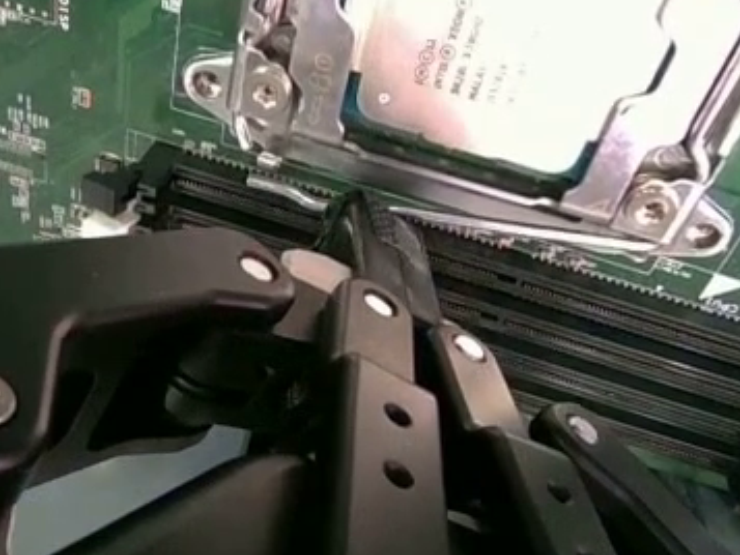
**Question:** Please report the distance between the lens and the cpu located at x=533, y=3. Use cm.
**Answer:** 12.6cm.

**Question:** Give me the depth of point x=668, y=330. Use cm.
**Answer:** 16.7cm.

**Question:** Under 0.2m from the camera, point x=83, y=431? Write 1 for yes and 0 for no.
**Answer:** 1

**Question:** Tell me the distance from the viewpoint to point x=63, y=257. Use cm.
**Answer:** 9.4cm.

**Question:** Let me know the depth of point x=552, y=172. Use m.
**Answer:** 0.144m.

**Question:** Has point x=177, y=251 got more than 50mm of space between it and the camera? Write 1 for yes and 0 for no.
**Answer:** 1

